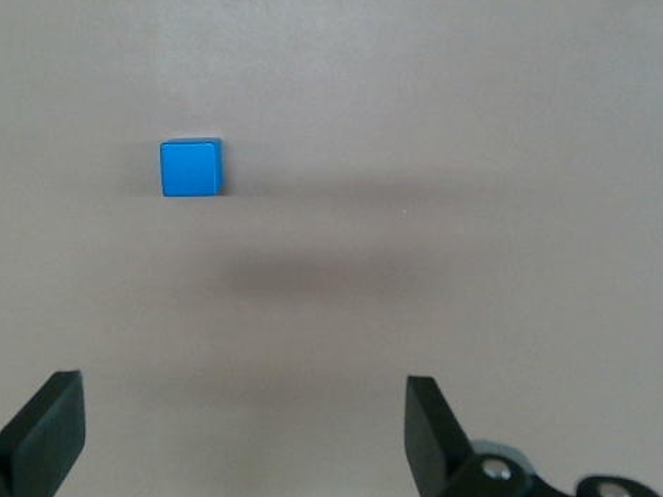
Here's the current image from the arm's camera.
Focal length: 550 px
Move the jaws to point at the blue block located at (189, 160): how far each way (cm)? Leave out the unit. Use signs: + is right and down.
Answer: -7.3, -4.5
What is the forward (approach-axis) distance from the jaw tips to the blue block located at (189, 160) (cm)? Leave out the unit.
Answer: 33.9
